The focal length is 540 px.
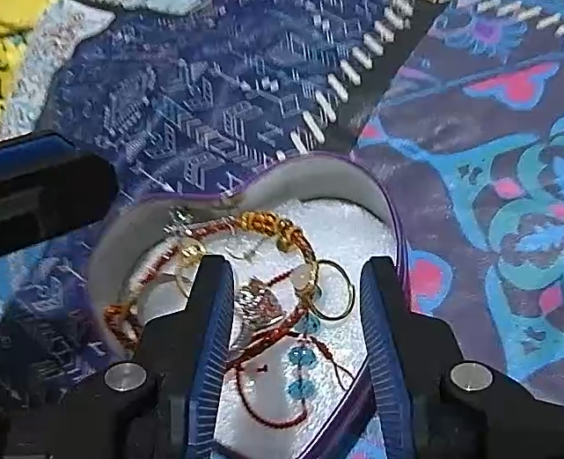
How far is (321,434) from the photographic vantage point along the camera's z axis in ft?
0.44

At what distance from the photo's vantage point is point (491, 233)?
0.18 meters

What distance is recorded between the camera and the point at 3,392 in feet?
0.64

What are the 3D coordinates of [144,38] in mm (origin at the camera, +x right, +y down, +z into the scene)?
(-82, -111, 302)

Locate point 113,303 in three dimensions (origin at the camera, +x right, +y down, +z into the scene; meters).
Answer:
(-0.055, 0.025, 0.172)

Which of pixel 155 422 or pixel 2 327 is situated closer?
pixel 155 422

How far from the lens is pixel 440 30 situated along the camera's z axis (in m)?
0.22

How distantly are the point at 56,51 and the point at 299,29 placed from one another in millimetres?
188

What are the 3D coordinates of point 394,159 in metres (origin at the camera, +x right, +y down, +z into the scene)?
(0.043, -0.026, 0.203)

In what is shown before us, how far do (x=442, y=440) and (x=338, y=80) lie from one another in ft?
0.59

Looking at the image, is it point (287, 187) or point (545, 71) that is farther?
point (545, 71)

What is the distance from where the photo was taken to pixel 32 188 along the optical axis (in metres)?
0.12

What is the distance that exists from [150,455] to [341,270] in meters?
0.10

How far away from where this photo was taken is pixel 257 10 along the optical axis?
0.830 ft

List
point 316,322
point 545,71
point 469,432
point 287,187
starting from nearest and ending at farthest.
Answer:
point 469,432 < point 316,322 < point 287,187 < point 545,71

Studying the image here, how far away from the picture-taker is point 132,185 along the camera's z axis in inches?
8.70

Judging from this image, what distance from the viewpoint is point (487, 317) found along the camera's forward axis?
172mm

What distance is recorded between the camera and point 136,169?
222 millimetres

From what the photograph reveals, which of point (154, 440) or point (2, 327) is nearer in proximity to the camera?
point (154, 440)

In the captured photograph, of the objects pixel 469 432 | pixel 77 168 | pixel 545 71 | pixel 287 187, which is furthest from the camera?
pixel 545 71

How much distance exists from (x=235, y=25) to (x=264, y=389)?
17.7cm

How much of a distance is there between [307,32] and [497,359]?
0.536 feet
